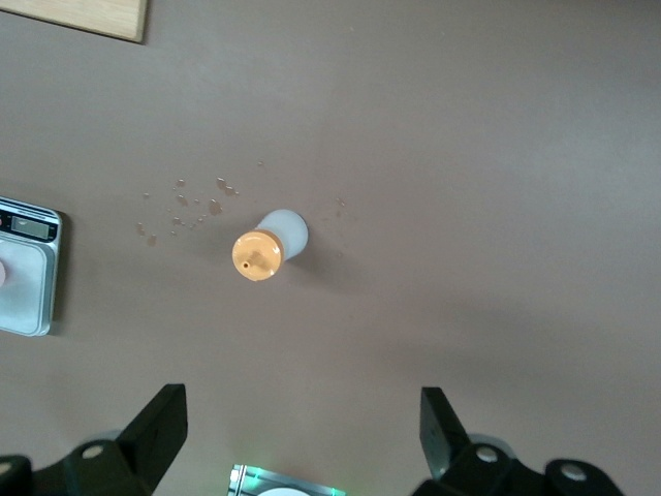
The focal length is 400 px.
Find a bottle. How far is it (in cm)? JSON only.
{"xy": [279, 238], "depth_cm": 45.3}
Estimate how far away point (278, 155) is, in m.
0.56
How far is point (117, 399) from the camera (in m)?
0.66
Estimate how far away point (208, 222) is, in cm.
58.8
